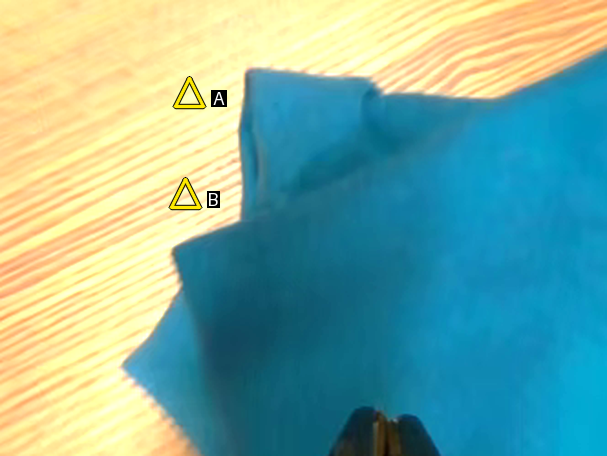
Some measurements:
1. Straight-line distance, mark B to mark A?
37 millimetres
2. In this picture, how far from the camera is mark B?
219 millimetres
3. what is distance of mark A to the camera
224 millimetres
